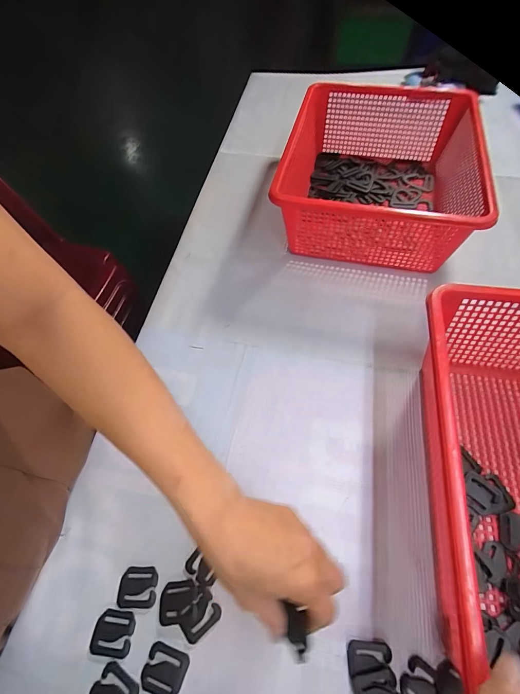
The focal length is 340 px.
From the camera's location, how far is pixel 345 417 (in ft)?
1.43

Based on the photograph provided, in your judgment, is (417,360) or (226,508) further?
(417,360)

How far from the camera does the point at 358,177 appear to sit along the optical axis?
665 millimetres

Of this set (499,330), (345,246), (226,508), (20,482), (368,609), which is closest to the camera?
(226,508)

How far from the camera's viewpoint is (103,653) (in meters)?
0.32

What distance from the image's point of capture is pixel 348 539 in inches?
14.34

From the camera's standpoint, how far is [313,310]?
52.6 cm

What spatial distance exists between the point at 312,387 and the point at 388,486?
0.483 ft

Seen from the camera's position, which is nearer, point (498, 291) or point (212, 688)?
point (212, 688)

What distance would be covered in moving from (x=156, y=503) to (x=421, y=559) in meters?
0.29

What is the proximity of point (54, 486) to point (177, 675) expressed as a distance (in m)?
0.21

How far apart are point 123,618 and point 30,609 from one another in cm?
9.5

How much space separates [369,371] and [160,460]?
318 millimetres

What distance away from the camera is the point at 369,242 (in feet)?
1.70

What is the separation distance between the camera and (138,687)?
0.31 meters

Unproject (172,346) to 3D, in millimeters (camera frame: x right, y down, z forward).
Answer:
(-129, -1, 500)

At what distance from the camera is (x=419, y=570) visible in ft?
1.13

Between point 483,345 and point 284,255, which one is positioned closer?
point 483,345

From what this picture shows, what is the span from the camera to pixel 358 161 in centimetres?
69.9

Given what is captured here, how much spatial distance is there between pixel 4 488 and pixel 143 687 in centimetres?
22.1

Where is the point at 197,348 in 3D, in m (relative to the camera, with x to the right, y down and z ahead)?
(-0.093, 0.003, 0.499)

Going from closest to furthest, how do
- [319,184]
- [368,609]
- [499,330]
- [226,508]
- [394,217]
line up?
[226,508], [368,609], [499,330], [394,217], [319,184]

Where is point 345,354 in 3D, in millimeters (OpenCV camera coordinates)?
(121, 11, 479)
